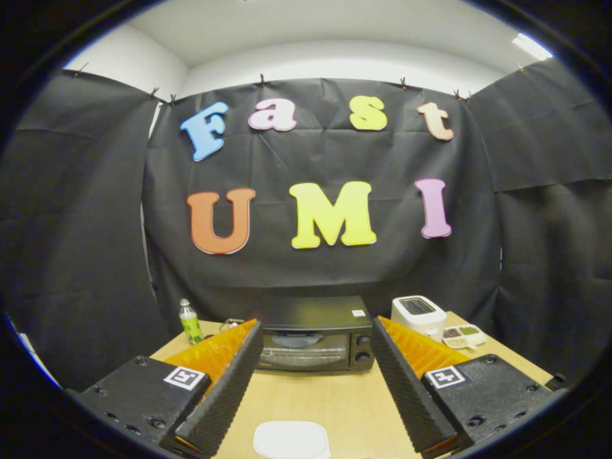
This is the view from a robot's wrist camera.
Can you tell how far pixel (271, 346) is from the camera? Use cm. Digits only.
47.5

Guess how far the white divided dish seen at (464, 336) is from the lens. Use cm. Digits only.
49.4

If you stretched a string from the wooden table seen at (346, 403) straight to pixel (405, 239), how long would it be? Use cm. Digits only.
73.0

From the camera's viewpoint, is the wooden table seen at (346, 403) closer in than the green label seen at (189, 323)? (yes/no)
Yes

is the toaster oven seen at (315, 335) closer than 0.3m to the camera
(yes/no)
No

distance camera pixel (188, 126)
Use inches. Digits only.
38.0

